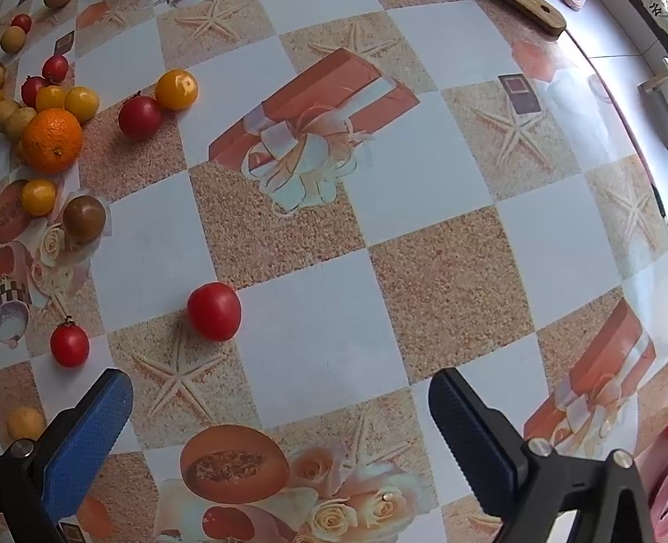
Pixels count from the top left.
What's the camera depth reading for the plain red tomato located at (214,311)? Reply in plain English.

Along the camera's viewing axis, the plain red tomato located at (214,311) is 5.1 inches out.

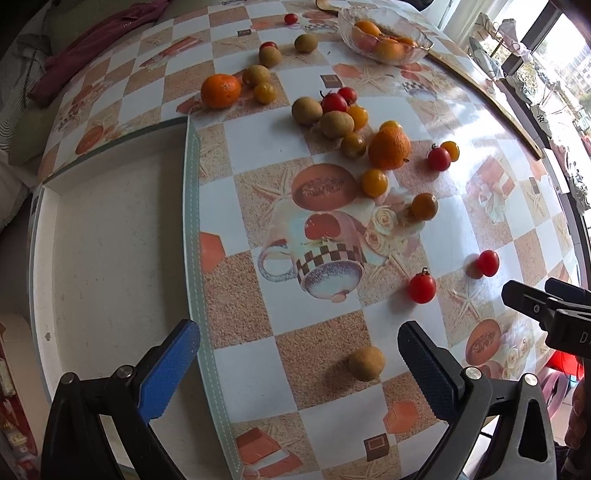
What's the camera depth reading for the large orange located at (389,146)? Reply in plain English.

Along the camera's viewing axis, the large orange located at (389,146) is 6.2 inches out.

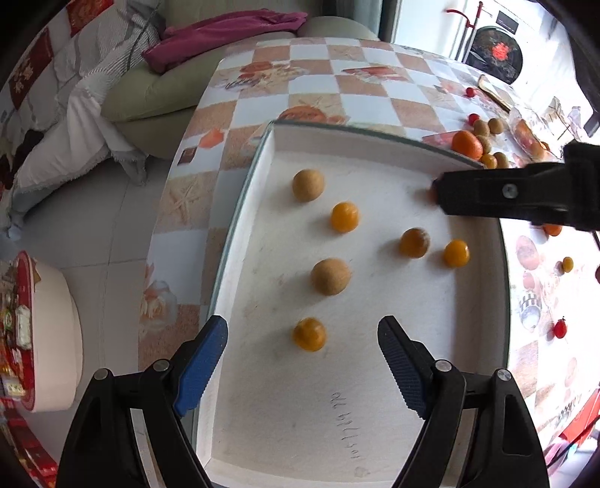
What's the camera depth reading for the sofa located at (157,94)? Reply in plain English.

Along the camera's viewing axis, the sofa located at (157,94) is 19.0 inches out.

